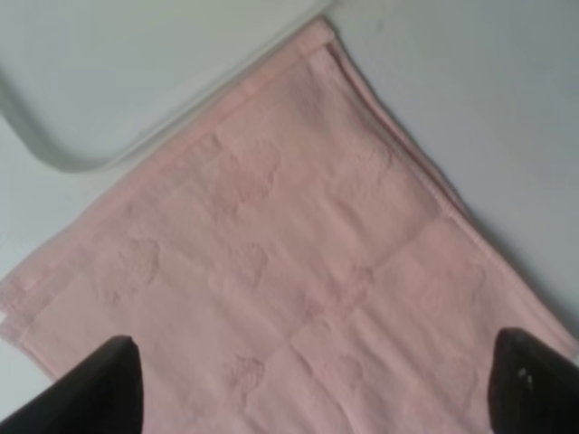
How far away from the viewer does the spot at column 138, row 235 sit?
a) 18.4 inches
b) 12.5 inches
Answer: b) 12.5 inches
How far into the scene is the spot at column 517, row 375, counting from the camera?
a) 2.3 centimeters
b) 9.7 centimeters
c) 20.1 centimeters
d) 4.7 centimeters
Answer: b) 9.7 centimeters
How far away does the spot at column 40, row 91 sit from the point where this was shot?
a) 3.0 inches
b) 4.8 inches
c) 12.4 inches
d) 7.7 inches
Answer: c) 12.4 inches
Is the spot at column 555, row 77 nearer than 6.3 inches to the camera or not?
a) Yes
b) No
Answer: b) No
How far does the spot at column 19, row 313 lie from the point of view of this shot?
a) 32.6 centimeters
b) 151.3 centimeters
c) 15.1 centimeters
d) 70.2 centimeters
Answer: a) 32.6 centimeters
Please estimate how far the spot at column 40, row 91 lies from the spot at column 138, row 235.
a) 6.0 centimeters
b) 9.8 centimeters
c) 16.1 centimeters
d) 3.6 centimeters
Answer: b) 9.8 centimeters
